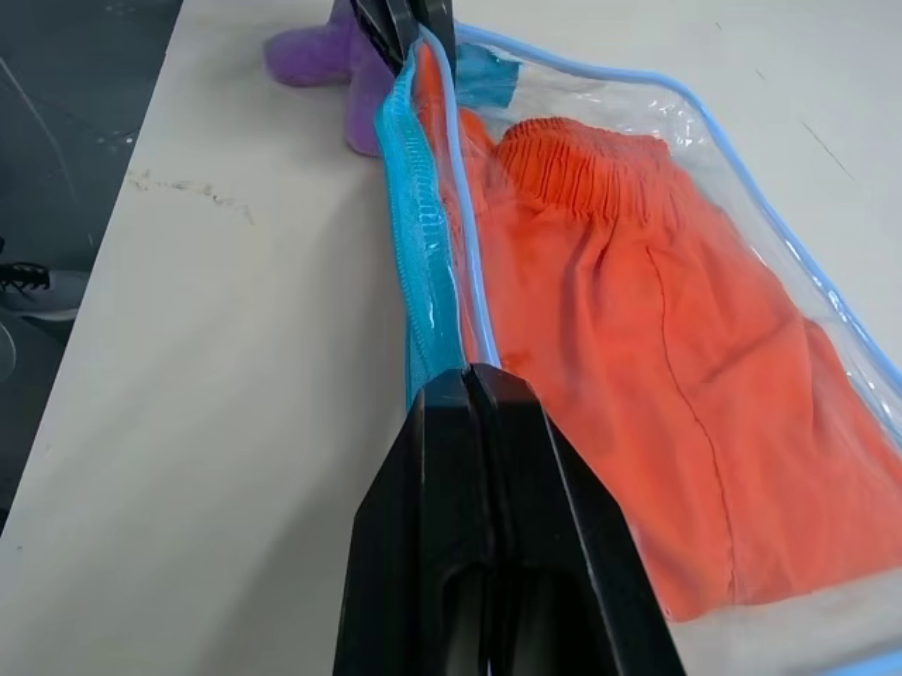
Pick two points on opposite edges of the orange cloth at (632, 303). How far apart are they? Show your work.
True span ≈ 17.3 cm
Endpoints: (516, 126), (819, 586)
Span in the image = √((819 - 516)² + (586 - 126)²) = 551 px
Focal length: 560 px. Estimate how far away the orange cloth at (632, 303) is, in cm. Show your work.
Distance from the camera = focal length × true span / span in the image = 560 × 17.3 / 551 = 17.6 cm
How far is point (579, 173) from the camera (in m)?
0.197
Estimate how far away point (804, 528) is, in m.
0.147
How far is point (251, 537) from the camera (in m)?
0.159
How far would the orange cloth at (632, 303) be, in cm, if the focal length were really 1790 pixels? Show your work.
Distance from the camera = focal length × true span / span in the image = 1790 × 17.3 / 551 = 56.2 cm
